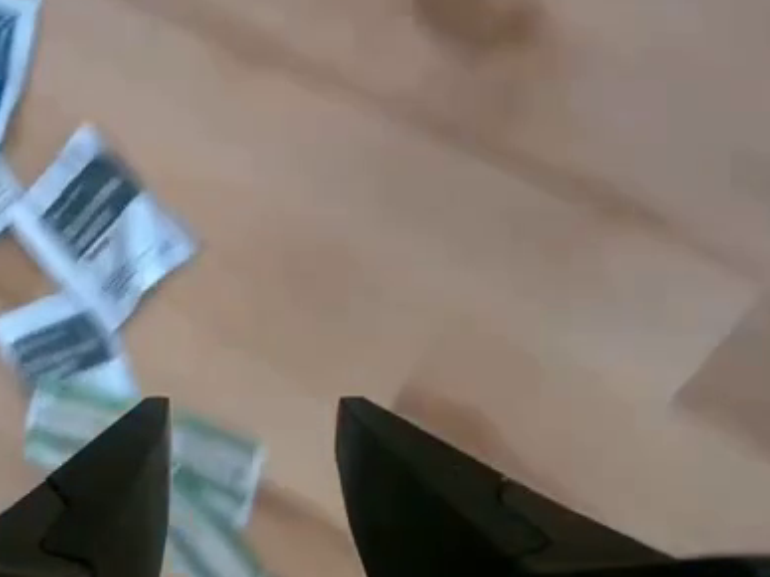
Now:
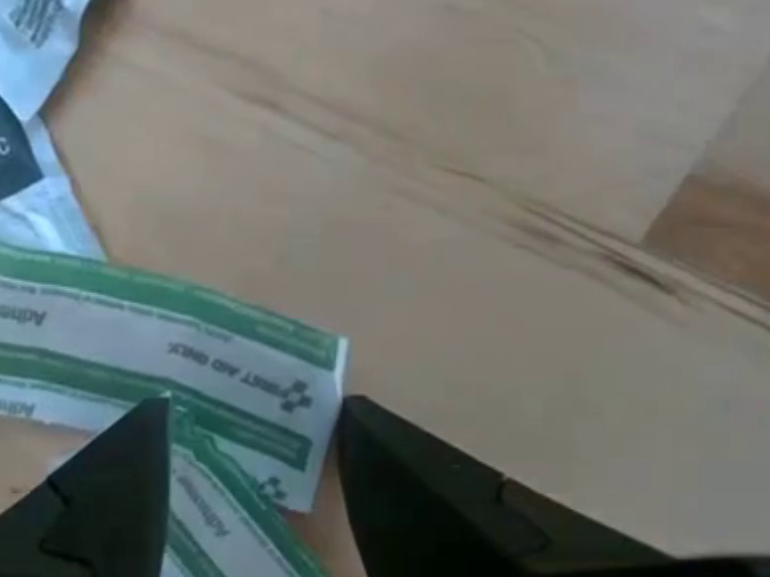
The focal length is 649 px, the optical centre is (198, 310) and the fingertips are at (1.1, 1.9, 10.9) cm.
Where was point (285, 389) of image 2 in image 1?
[232, 469]
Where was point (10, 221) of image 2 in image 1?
[96, 378]
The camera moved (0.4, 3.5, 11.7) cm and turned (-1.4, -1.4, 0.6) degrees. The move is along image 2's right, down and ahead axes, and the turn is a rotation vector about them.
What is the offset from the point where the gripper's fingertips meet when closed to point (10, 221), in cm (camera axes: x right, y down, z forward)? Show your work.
In image 1: (96, 378)
Lens distortion: small
With the camera's turn undone = (96, 378) rotated by (1.4, 1.4, -0.6) degrees = (113, 363)
Disparity in y = 363 - 221 = 142 px
Pixels from centre = 363 - 310 = 53 px
Depth = (focal length * move down - pixels from centre * move ahead) / disparity = (649 * 3.5 - 53 * 11.7) / 142 = (2271.5 - 620.1) / 142 = 1651.4 / 142 = 11.6 cm
Right of the camera = (x - centre x) * depth / focal length = (10 - 198) * 11.6 / 649 = -3.4 cm
Down from the camera = (y - centre y) * depth / focal length = (221 - 310) * 11.6 / 649 = -1.6 cm
Offset = (right, down, depth) - fingertips = (-3.4, -1.6, 11.6) - (1.1, 1.9, 10.9) = (-4.5, -3.5, 0.7) cm
Between the fingers? no
